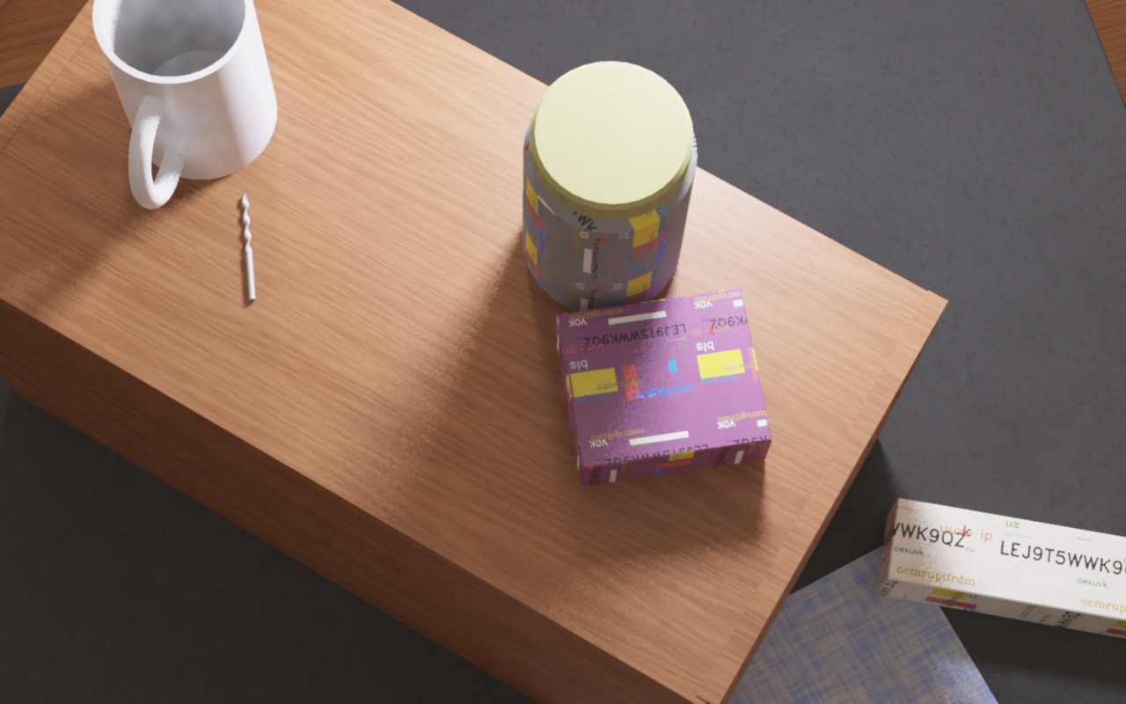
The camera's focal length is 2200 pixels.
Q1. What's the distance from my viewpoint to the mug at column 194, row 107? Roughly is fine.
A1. about 980 mm

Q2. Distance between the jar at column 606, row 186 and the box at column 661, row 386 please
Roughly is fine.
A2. about 114 mm

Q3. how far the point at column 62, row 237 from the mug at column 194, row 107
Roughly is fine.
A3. about 109 mm

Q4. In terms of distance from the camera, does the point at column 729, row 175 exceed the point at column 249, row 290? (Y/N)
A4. Y

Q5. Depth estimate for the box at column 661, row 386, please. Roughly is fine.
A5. about 990 mm

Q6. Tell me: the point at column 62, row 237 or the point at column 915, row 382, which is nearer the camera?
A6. the point at column 62, row 237

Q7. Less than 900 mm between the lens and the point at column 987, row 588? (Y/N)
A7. N

